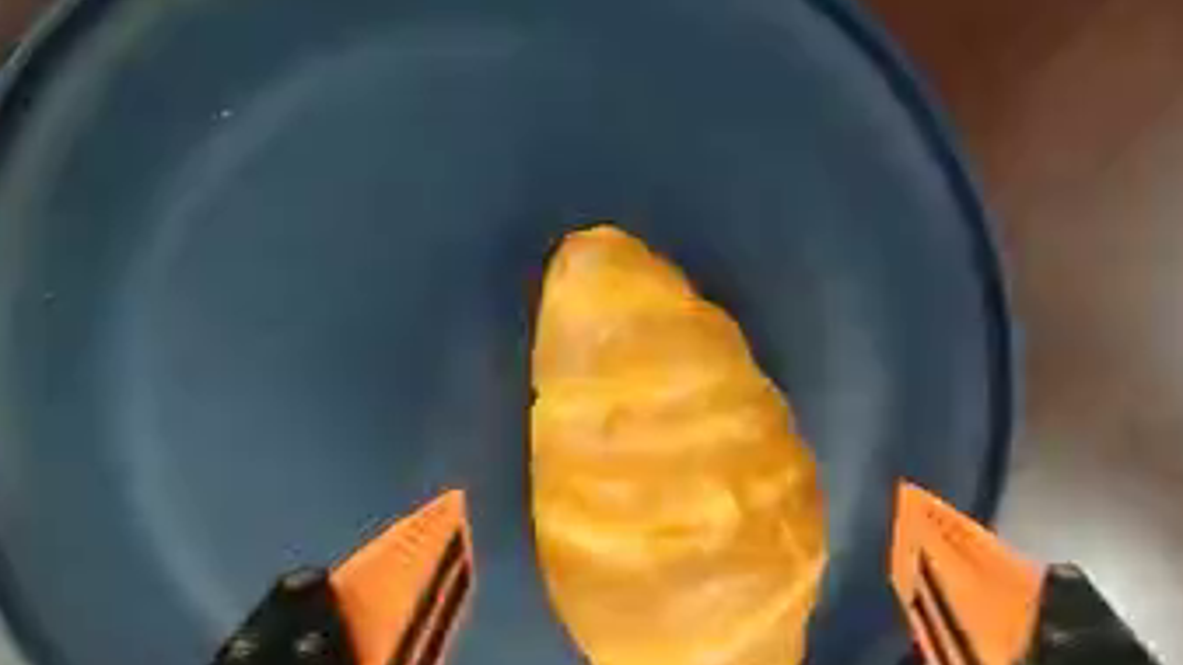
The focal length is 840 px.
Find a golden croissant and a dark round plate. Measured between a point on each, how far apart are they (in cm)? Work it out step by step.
Golden croissant: at (673, 474), depth ≈ 17.4 cm
Dark round plate: at (271, 176), depth ≈ 19.6 cm
Gap across the image ≈ 11.7 cm
Depth gap = 19.6 - 17.4 = 2.2 cm
Distance = sqrt(gap across the image^2 + depth gap^2) = sqrt(11.7^2 + 2.2^2) = 11.9 cm
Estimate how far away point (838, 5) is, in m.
0.187
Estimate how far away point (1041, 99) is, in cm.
21.1
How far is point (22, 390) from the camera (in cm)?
19.6
